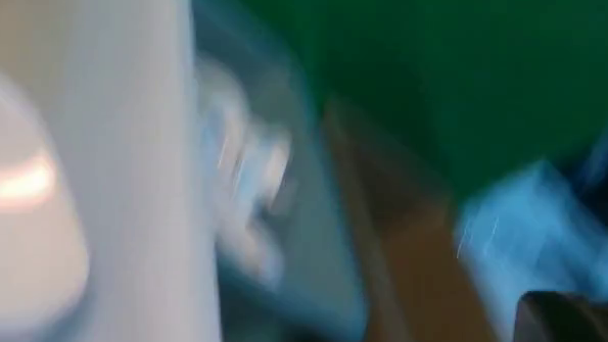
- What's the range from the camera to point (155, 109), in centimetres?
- about 44.5 cm
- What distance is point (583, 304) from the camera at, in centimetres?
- about 11.3 cm
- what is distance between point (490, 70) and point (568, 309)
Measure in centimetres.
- about 75.7 cm
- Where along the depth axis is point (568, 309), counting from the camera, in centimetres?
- about 11.1 cm
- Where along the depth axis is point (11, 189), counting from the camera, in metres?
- about 0.377 m
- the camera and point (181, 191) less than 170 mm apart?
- no
